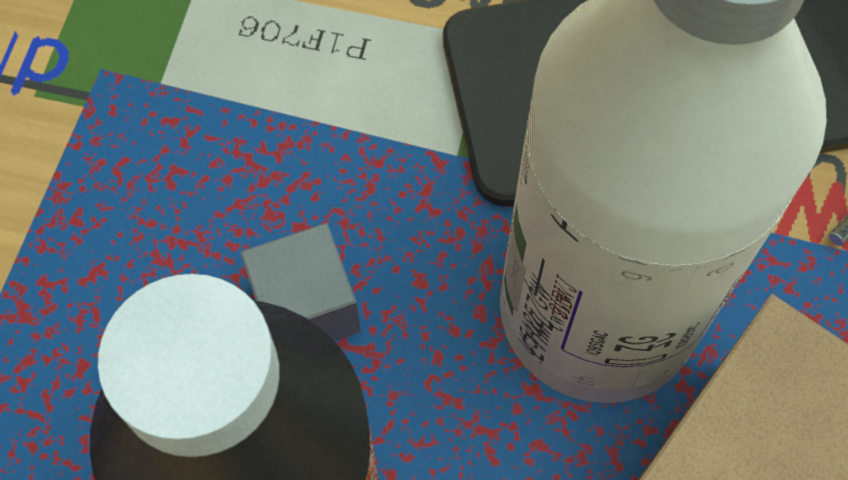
the surface at (88, 398) camera distance - 38 centimetres
depth at the surface at (844, 178) - 41 centimetres
depth reading for the block at (305, 279) - 36 centimetres
distance camera to the bottle at (224, 391) - 21 centimetres
estimated depth of the surface at (217, 207) - 40 centimetres
